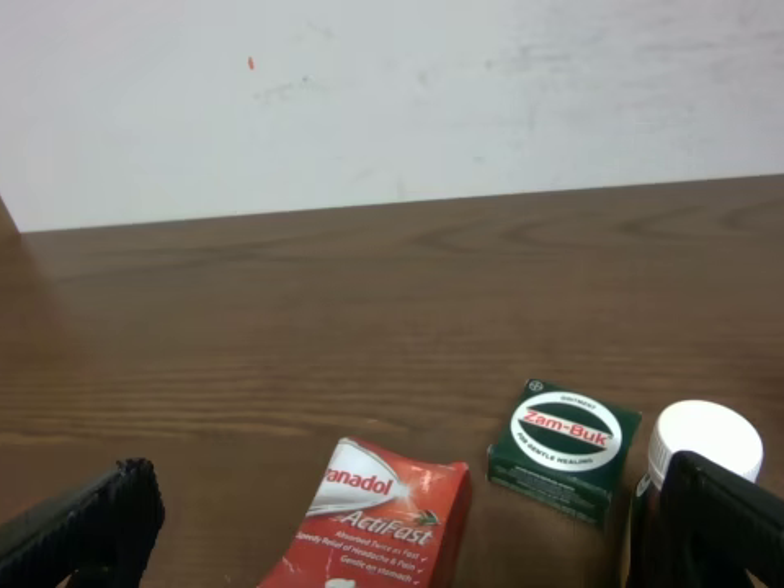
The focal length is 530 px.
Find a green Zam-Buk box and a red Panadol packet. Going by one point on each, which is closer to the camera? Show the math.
Green Zam-Buk box: at (559, 451), depth: about 26.6 cm
Red Panadol packet: at (381, 530), depth: about 22.9 cm
Depths: 22.9 < 26.6
Answer: red Panadol packet
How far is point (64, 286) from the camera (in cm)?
54.3
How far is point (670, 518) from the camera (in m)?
0.09
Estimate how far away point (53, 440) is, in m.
0.35
